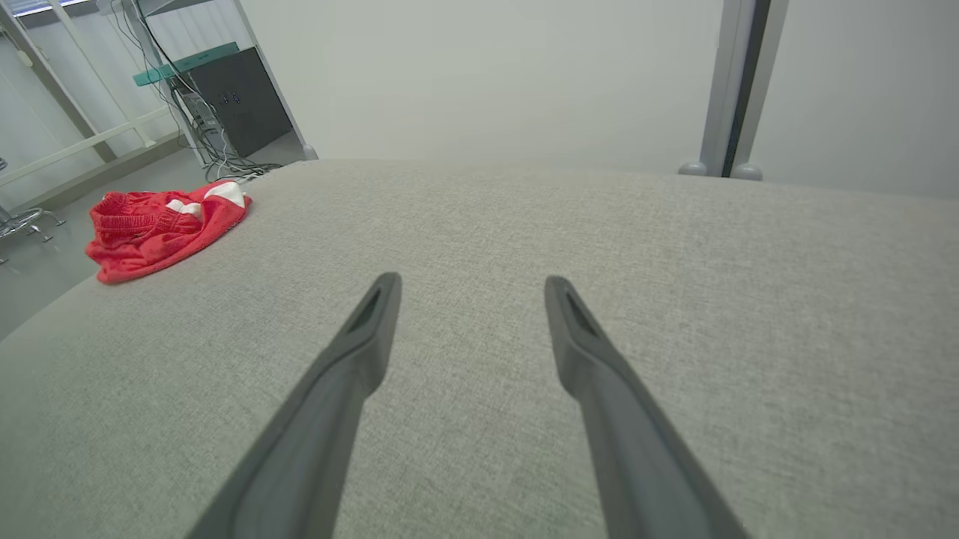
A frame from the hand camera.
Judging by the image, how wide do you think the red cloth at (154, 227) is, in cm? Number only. 13.8
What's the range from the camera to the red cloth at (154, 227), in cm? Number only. 37.1
